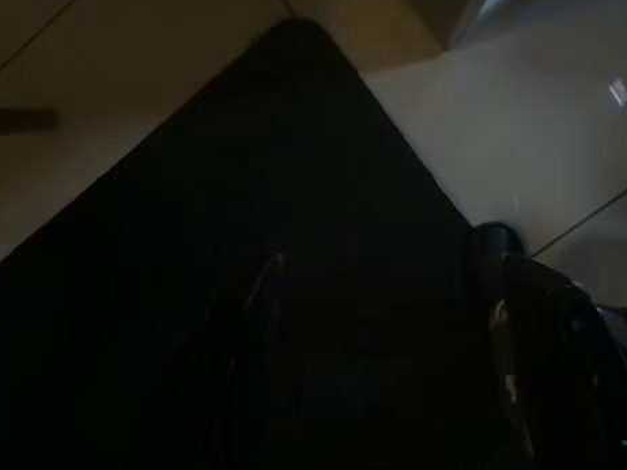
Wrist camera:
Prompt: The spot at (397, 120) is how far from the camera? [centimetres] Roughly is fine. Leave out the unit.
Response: 61

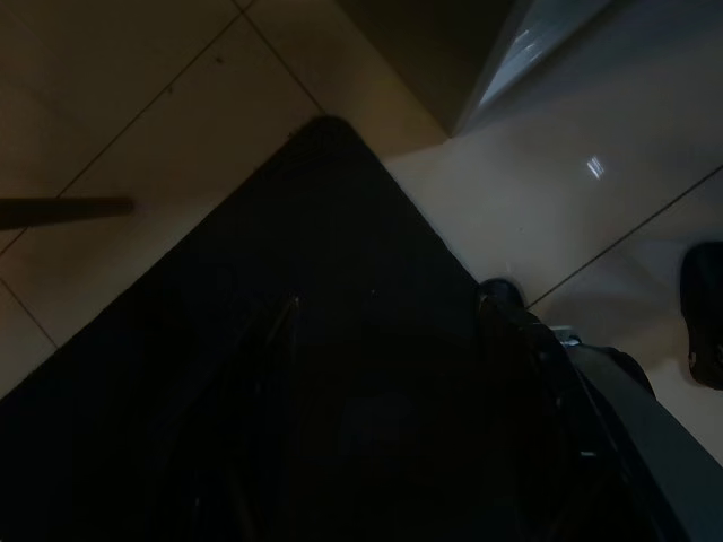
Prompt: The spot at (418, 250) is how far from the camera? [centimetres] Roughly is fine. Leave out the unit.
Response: 63

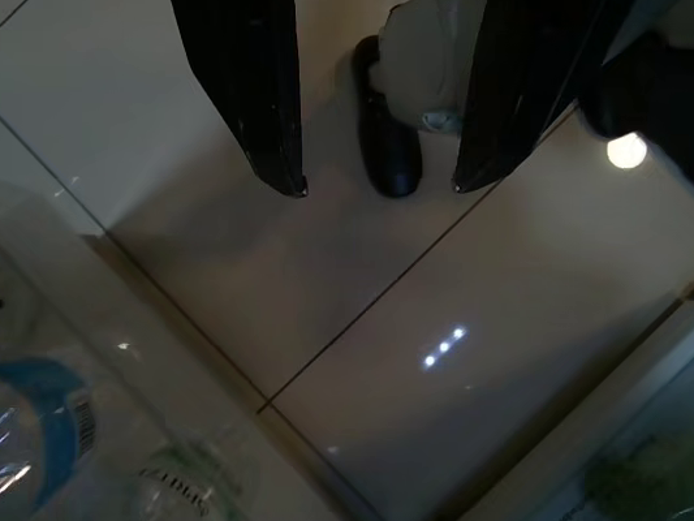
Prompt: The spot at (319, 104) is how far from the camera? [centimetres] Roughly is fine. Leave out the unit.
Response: 65

